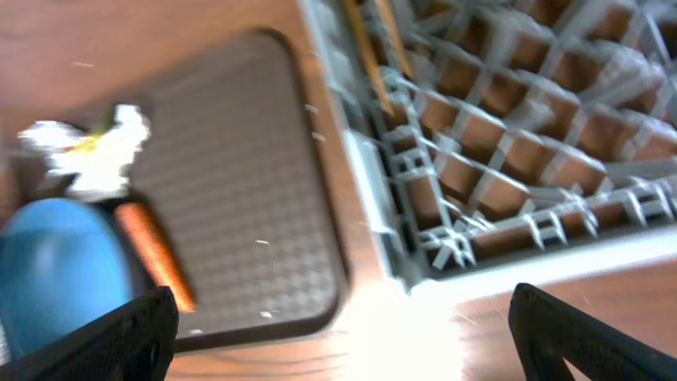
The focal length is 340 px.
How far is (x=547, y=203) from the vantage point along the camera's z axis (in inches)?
10.41

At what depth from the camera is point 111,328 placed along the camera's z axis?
69mm

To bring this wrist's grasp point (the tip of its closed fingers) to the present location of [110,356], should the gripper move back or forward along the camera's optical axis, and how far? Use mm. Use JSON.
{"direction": "back", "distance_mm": 26}

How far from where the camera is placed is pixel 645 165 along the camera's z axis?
0.800 feet

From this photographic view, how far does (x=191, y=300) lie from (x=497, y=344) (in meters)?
0.303

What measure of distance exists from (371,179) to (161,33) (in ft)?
1.062

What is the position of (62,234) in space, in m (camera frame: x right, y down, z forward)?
(-0.335, 0.056, 0.418)

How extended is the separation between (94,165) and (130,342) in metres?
0.378

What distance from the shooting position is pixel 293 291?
0.335m

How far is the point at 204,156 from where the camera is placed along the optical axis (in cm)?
36.6

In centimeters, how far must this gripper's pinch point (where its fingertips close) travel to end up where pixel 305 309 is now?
25.2

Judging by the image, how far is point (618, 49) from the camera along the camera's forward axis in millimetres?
250

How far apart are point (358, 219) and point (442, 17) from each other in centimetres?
18.6

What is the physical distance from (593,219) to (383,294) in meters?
0.176

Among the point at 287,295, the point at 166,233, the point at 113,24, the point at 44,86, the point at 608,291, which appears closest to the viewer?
the point at 608,291

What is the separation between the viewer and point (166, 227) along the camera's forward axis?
14.99 inches

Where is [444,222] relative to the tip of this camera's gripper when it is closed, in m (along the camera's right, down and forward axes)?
(0.091, -0.007, 0.191)

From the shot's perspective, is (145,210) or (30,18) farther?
(30,18)

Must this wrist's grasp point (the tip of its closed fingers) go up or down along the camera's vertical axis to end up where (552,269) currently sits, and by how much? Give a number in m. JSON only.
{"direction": "down", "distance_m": 0.024}

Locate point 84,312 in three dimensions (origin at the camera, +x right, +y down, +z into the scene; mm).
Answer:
(-307, 152, 416)

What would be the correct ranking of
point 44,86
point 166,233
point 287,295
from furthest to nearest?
1. point 44,86
2. point 166,233
3. point 287,295

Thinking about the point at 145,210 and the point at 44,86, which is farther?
the point at 44,86

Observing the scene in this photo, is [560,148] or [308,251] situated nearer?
[560,148]

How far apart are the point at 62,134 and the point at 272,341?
34.4cm

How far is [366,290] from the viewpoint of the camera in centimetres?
31.4

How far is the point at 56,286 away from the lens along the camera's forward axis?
1.390ft

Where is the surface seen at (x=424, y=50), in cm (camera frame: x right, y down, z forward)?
(7.6, -11.7, 29.0)
